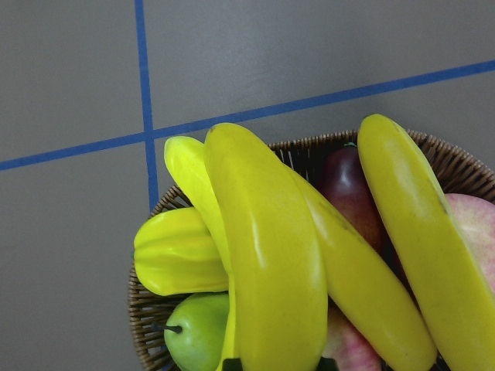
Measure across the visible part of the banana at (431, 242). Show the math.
Real size ≈ 3.4 cm
Edges: (399, 257), (459, 230)
Apparent size = √((459 - 399)² + (257 - 230)²) = 66 px
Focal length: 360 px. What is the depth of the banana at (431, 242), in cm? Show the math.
Depth = focal length × real size / apparent size = 360 × 3.4 / 66 = 18.5 cm
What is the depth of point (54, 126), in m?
0.392
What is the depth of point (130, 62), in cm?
39.4
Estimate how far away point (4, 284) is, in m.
0.361
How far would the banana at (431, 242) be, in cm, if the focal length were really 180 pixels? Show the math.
Depth = focal length × real size / apparent size = 180 × 3.4 / 66 = 9.3 cm
